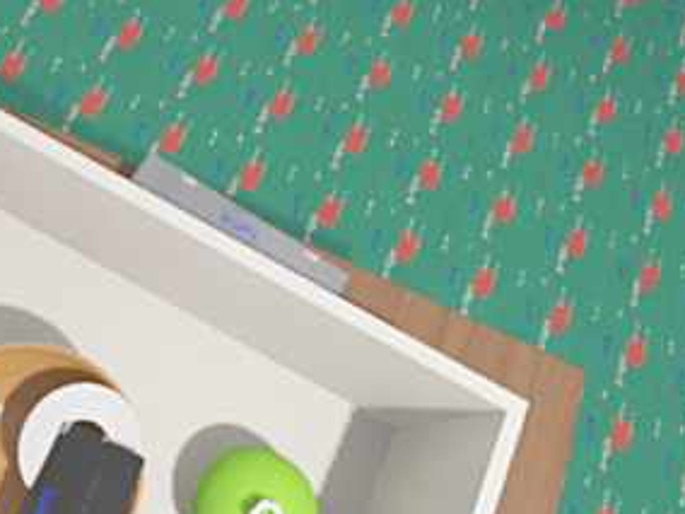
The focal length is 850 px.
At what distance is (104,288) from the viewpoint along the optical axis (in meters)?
0.620

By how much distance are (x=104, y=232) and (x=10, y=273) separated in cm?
10.5

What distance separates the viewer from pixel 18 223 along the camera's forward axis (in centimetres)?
61.0

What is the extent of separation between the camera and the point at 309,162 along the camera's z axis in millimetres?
1650

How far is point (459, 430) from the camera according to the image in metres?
0.563

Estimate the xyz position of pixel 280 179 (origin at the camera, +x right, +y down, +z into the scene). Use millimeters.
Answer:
(-117, -147, 1621)

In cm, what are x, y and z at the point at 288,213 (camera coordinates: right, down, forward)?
(-10.3, -8.2, 160.9)

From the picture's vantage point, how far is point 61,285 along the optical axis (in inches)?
24.02

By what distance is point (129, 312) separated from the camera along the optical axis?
0.622m

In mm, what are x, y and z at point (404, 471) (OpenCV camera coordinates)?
(40, 145, 614)

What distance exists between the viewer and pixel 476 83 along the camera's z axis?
5.985ft

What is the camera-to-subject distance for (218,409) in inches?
24.70

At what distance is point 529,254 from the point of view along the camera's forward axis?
69.11 inches
